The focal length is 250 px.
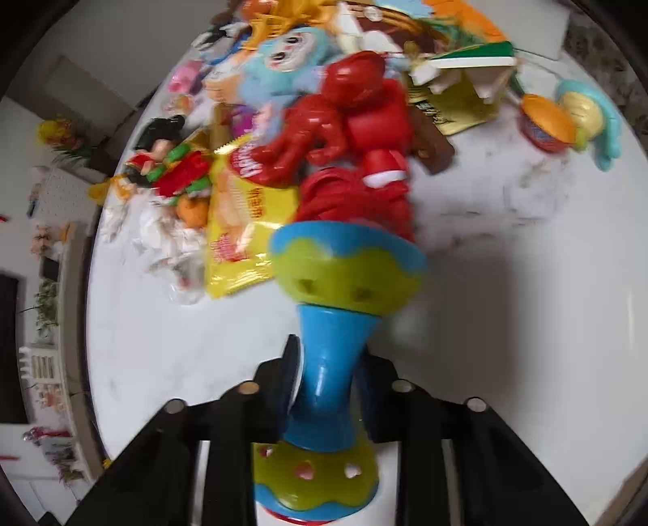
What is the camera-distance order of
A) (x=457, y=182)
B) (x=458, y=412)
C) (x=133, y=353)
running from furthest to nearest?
(x=133, y=353)
(x=457, y=182)
(x=458, y=412)

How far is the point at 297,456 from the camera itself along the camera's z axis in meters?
0.076

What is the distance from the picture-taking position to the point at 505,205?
0.370 feet

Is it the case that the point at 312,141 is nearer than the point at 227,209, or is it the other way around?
the point at 312,141

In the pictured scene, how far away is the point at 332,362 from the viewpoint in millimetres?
87

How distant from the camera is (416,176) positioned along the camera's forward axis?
13.2 cm

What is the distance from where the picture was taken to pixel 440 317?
114 millimetres

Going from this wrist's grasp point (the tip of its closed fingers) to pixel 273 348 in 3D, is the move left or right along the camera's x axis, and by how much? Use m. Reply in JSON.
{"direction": "left", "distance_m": 0.031}

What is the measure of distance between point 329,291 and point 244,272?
0.075 m

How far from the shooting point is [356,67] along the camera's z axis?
78mm

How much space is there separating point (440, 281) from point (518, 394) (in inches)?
3.10

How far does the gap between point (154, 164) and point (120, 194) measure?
87 millimetres

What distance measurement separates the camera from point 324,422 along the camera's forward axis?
0.276ft

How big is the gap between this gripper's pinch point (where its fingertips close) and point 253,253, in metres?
0.066

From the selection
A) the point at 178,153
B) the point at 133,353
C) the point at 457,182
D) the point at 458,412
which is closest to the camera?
the point at 458,412

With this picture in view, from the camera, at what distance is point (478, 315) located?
109mm

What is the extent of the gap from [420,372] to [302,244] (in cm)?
8.7

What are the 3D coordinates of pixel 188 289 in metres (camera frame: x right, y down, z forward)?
(-0.101, 0.006, 0.162)

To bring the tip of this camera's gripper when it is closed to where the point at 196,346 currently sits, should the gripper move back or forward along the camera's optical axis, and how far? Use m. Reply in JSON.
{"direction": "forward", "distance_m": 0.023}

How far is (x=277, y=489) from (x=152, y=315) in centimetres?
17.3

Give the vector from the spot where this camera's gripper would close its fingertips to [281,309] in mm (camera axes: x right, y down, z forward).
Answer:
(-27, -20, 9)

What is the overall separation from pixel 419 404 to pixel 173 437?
7.7 centimetres

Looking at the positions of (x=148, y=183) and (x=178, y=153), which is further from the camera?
(x=148, y=183)

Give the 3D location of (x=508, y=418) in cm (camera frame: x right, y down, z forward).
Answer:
(9.7, 7.4, 9.2)

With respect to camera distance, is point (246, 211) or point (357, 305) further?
point (246, 211)

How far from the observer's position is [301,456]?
0.251 ft

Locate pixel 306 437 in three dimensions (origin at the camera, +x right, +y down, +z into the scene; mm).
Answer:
(-8, 58, 80)
